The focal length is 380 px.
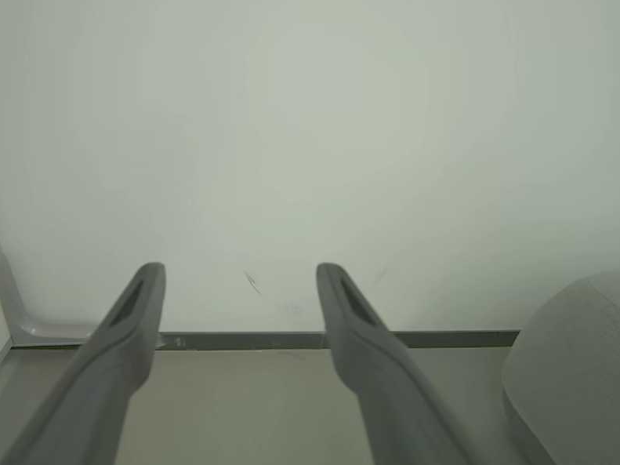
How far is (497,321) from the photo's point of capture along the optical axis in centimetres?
94.8

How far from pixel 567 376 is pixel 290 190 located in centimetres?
50.7

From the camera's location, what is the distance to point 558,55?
0.691 meters

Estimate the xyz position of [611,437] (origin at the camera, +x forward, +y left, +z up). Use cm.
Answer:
(49.4, -36.7, -25.0)

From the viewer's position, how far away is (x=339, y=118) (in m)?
0.685

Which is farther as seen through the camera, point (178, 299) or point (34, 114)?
point (178, 299)

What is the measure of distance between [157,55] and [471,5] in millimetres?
498

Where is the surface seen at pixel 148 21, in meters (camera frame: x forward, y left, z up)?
(0.572, 0.250, 0.331)

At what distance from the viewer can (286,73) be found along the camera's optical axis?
638 mm

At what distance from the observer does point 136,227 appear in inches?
27.84

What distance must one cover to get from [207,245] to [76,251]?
0.870 feet

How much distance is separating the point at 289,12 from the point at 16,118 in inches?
19.31

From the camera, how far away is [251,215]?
0.736 metres

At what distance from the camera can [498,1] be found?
2.101ft

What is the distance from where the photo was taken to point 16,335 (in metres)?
0.691

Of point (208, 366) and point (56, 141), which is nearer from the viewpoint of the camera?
point (56, 141)

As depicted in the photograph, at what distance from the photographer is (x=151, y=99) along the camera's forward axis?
61.9 centimetres

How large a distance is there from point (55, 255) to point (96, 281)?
0.096 m

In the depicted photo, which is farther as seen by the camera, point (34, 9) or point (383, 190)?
point (383, 190)

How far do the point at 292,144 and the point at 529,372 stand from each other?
0.530 metres

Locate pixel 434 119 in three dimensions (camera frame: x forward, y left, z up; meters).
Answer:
(0.710, -0.214, 0.195)
